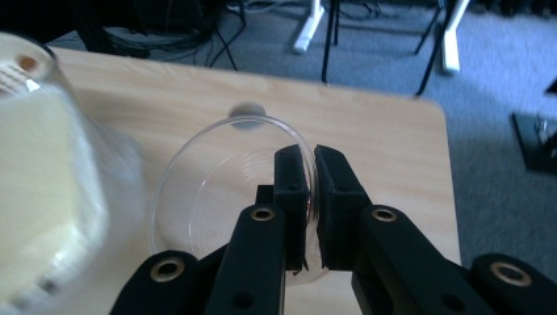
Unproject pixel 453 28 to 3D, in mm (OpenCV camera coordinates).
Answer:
(949, -697, 1529)

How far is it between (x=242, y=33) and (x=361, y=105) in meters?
1.513

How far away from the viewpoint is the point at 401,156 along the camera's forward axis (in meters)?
0.328

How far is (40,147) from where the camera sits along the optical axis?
0.724 ft

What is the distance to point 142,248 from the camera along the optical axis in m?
0.271

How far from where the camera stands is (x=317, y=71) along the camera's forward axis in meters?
1.430

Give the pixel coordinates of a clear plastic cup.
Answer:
(217,183)

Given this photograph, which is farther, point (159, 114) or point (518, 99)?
point (518, 99)

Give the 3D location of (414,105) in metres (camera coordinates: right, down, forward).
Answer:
(0.181, -0.069, 0.378)

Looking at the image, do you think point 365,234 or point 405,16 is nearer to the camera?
point 365,234

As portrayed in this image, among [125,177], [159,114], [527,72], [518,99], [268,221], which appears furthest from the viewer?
[527,72]

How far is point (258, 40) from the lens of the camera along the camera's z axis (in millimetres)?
1644

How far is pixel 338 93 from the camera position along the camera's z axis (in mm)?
400

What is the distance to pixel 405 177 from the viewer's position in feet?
1.019

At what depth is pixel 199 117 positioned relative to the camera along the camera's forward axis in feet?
1.255

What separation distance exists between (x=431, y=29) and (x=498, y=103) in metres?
0.601

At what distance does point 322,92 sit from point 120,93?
297 mm

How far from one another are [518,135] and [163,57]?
172.7 cm
